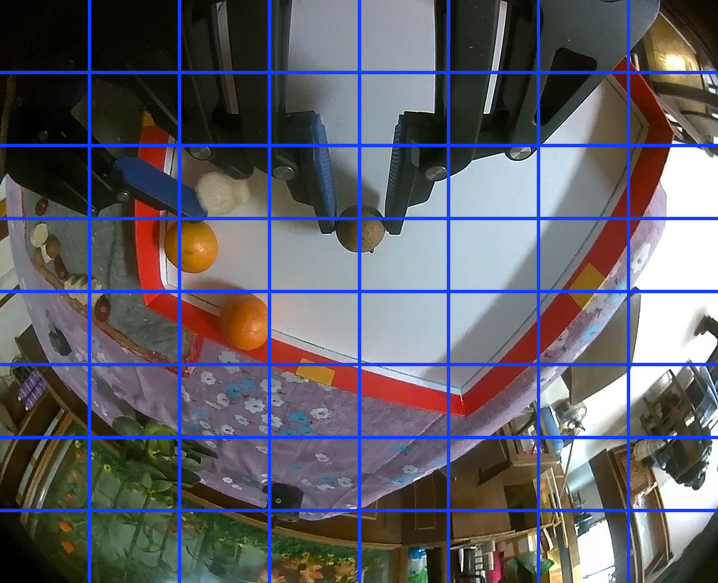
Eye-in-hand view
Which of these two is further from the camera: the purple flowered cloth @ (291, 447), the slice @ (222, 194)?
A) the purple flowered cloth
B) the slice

A

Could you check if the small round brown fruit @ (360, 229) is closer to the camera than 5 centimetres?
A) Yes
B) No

B

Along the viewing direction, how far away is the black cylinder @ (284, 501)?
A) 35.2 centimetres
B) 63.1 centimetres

A

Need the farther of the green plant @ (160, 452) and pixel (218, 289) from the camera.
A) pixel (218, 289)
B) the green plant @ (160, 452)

B

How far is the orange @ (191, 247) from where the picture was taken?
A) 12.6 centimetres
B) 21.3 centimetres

A

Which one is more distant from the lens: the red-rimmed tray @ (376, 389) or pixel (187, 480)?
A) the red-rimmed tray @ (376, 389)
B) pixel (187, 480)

B

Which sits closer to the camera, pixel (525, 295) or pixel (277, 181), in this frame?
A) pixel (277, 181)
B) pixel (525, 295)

A

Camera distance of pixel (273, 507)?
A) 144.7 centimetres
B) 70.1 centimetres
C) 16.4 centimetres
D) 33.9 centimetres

D

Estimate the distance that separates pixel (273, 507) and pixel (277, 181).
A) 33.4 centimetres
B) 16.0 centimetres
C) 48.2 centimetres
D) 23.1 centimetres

C

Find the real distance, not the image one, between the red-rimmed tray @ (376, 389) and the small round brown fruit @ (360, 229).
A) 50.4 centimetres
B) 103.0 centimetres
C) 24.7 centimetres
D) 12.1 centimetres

D

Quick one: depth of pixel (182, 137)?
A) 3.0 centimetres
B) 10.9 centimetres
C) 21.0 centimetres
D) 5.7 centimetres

D

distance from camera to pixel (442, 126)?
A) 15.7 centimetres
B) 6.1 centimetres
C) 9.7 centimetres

B

